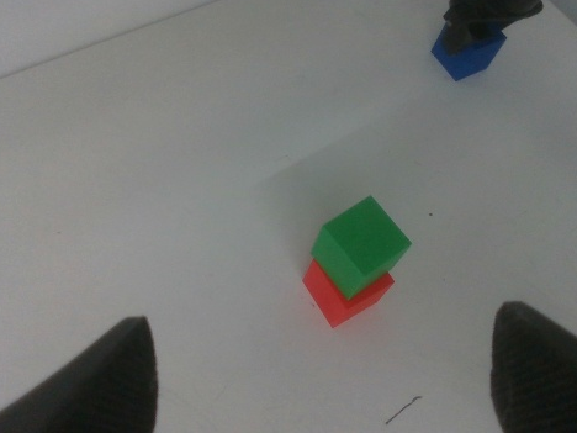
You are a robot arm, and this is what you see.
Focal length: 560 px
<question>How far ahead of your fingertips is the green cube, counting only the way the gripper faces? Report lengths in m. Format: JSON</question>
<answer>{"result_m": 0.258}</answer>
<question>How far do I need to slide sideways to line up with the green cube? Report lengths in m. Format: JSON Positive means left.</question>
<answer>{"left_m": -0.034}</answer>
